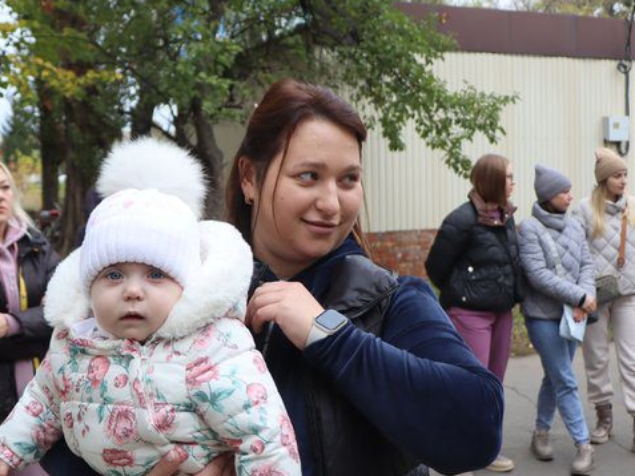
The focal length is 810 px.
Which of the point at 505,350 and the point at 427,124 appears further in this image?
the point at 427,124

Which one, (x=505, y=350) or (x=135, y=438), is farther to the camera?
(x=505, y=350)

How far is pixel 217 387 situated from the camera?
58.8 inches

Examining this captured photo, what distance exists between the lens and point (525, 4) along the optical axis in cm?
4473

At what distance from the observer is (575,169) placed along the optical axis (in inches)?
612

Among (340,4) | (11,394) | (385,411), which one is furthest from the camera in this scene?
(340,4)

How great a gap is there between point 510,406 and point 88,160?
11.7 metres

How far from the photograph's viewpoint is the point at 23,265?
3607 mm

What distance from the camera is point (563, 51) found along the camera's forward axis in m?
15.3

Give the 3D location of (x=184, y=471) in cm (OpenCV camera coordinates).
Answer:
(-26, 45, 155)

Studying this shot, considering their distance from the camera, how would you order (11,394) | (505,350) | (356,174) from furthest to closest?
(505,350), (11,394), (356,174)

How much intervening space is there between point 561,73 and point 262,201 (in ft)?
48.0

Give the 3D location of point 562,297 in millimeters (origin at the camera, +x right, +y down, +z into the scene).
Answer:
(1618, 391, 5468)

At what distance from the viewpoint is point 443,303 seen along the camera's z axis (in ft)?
18.0

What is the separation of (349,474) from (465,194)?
13.5m

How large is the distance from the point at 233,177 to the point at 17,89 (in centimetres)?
880

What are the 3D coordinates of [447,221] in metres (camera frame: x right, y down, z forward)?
(0.86, -0.11, 5.43)

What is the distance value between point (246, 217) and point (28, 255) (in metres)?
2.09

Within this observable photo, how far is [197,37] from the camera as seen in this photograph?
10173 mm

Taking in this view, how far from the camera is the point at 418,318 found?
1604mm

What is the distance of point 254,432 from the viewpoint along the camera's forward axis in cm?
147

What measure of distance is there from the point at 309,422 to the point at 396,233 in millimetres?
12335

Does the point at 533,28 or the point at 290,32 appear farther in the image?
the point at 533,28
